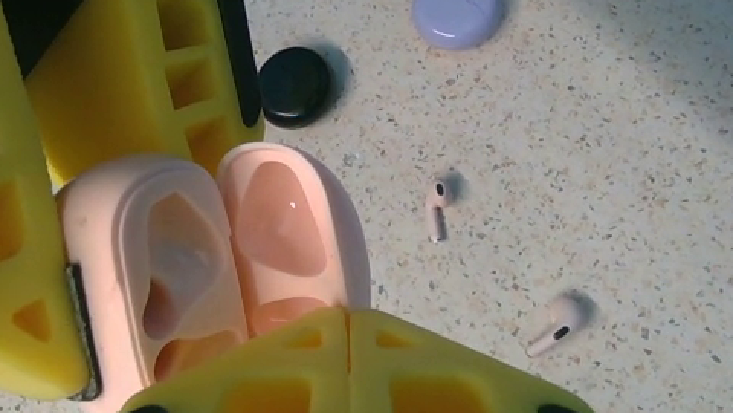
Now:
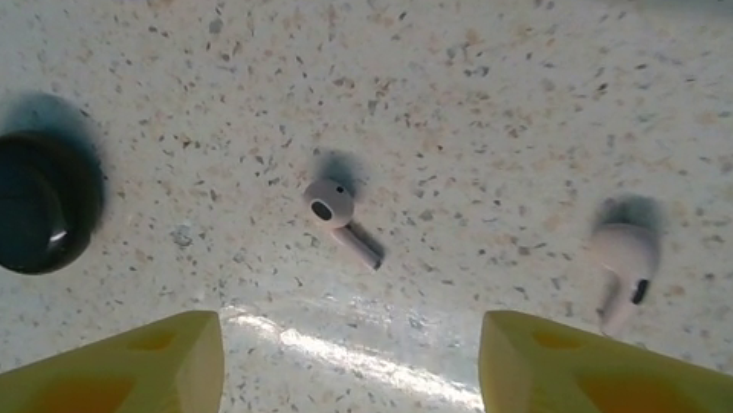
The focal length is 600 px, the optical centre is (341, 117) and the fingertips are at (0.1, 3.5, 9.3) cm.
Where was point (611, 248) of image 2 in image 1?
[560, 308]
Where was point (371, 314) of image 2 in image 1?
[413, 264]
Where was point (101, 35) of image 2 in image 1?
[392, 46]
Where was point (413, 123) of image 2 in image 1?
[508, 188]
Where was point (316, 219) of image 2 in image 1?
[430, 194]
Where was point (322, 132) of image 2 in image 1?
[462, 162]
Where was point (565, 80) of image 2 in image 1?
[594, 220]
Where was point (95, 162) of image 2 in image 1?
[337, 95]
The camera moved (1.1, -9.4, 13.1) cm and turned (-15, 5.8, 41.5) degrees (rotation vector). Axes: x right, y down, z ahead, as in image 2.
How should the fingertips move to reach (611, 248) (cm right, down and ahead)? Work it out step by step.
Same point in image 1: (560, 308)
Lens distortion: small
With the camera's turn undone = (560, 308) rotated by (15, -5.8, -41.5) degrees = (510, -7)
Parallax in y = -7 - 248 = -255 px
Pixels from centre = -7 - 117 = -124 px
Depth = (focal length * move down - pixels from centre * move ahead) / parallax = (600 * (-9.4) - (-124) * 13.1) / (-255) = (-5640 - (-1624.4)) / (-255) = -4015.6 / (-255) = 15.7 cm
Right of the camera = (x - centre x) * depth / focal length = (611 - 341) * 15.7 / 600 = 7.1 cm
Down from the camera = (y - centre y) * depth / focal length = (248 - 117) * 15.7 / 600 = 3.4 cm
From the fingertips = (right, down, depth) - fingertips = (7.1, 3.4, 15.7) - (0.1, 3.5, 9.3) = (7.0, -0.1, 6.4) cm
Between the fingers? no
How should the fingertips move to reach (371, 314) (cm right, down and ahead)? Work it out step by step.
Same point in image 1: (413, 264)
Lens distortion: small
With the camera's turn undone = (413, 264) rotated by (15, -5.8, -41.5) degrees = (379, 56)
Parallax in y = 56 - 314 = -258 px
Pixels from centre = 56 - 117 = -61 px
Depth = (focal length * move down - pixels from centre * move ahead) / parallax = (600 * (-9.4) - (-61) * 13.1) / (-258) = (-5640 - (-799.1)) / (-258) = -4840.9 / (-258) = 18.8 cm
Right of the camera = (x - centre x) * depth / focal length = (371 - 341) * 18.8 / 600 = 0.9 cm
Down from the camera = (y - centre y) * depth / focal length = (314 - 117) * 18.8 / 600 = 6.2 cm
From the fingertips = (right, down, depth) - fingertips = (0.9, 6.2, 18.8) - (0.1, 3.5, 9.3) = (0.8, 2.7, 9.5) cm
Between the fingers? no
